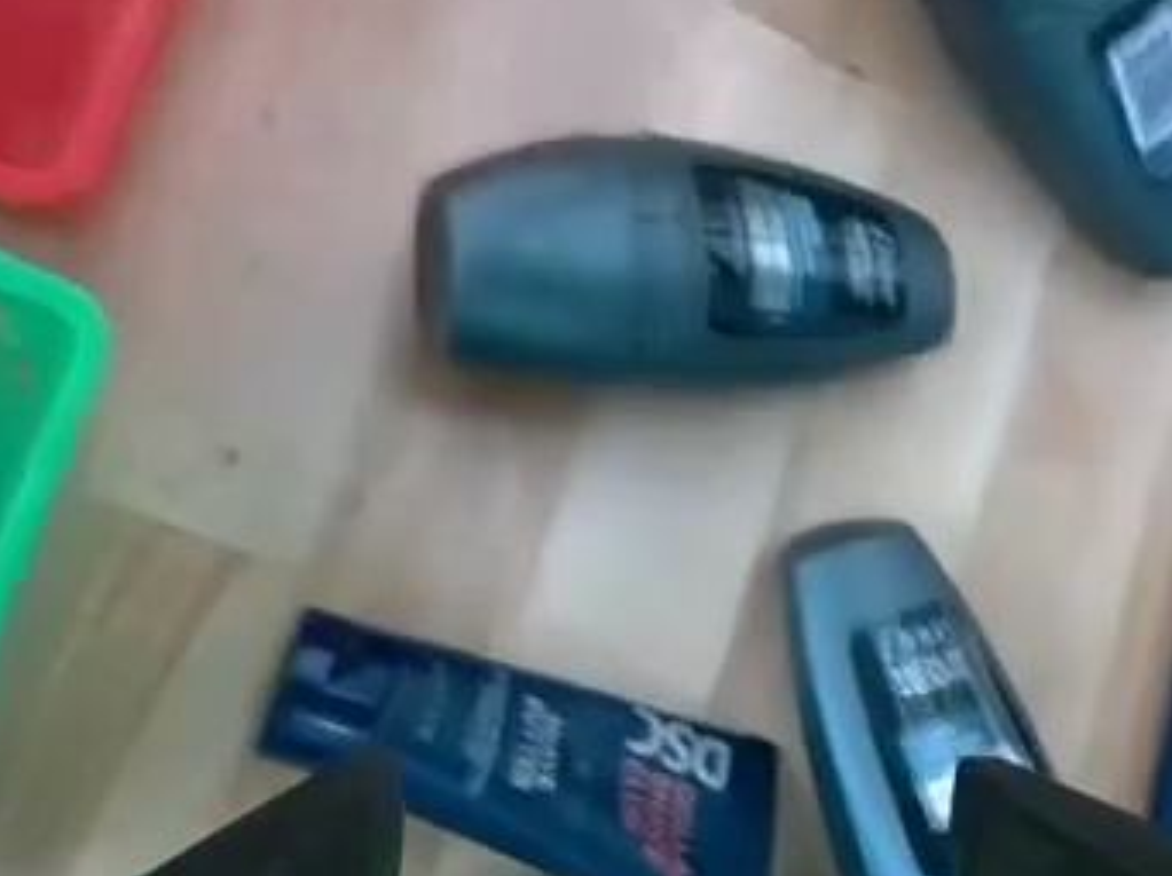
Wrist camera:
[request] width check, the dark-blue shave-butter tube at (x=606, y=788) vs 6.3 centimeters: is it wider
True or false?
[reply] False
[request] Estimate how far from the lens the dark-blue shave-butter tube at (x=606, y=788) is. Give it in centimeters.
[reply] I'd estimate 21.0 centimeters.
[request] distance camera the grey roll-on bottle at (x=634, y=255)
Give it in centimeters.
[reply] Close to 18.7 centimeters.
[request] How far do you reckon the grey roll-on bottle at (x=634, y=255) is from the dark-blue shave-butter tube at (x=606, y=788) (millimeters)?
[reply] About 96 millimeters, straight-line.
